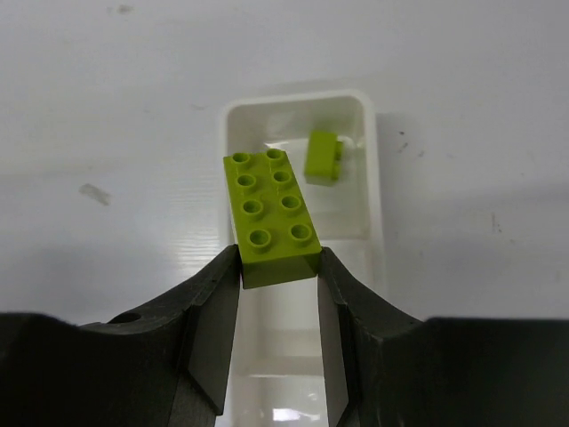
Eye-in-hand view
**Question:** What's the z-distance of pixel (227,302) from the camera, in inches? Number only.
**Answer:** 4.5

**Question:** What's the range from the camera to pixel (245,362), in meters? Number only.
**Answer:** 0.233

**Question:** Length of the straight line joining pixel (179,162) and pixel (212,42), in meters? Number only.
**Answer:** 0.107

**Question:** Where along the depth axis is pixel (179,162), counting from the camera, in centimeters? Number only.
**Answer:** 28.9

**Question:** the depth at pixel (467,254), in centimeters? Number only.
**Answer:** 25.1

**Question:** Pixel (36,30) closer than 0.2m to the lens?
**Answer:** nope

